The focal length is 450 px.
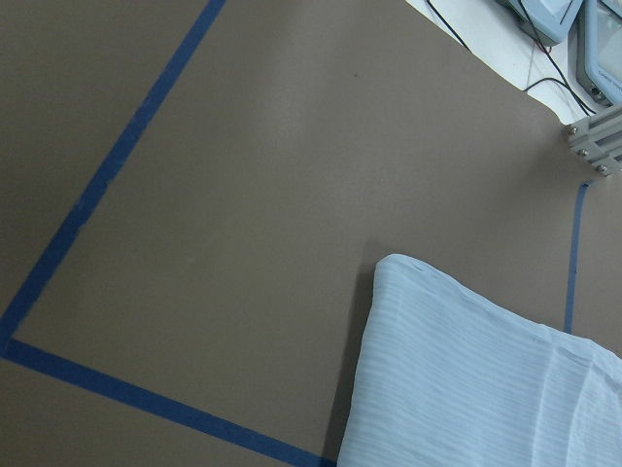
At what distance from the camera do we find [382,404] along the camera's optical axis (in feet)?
0.993

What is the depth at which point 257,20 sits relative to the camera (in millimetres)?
345

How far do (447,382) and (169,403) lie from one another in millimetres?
200

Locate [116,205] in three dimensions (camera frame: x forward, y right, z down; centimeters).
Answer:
(26.2, -11.3, -1.8)

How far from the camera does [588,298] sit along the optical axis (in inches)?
17.29

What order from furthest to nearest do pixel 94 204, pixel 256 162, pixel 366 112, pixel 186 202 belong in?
pixel 366 112
pixel 256 162
pixel 186 202
pixel 94 204

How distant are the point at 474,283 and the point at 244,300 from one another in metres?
0.201

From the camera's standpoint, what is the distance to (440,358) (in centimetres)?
33.8

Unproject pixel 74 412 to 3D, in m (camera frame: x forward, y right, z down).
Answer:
(0.226, -0.119, 0.088)

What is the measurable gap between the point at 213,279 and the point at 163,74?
0.458 feet

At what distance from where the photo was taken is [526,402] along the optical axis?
1.194ft

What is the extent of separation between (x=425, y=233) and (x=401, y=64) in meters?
0.158

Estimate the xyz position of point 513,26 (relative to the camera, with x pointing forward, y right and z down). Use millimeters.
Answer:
(696, 312, -323)

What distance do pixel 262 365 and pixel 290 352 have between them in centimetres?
2.0

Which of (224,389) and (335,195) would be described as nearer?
(224,389)

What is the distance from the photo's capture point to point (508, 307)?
0.386m

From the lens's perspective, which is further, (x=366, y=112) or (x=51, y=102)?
(x=366, y=112)

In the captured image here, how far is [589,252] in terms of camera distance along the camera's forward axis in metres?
0.459

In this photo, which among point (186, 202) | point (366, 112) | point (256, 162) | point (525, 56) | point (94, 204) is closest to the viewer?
point (94, 204)

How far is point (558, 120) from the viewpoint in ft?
1.618

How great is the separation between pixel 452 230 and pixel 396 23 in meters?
0.198

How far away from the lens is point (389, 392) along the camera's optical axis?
0.307 metres

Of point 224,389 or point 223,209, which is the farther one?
point 223,209
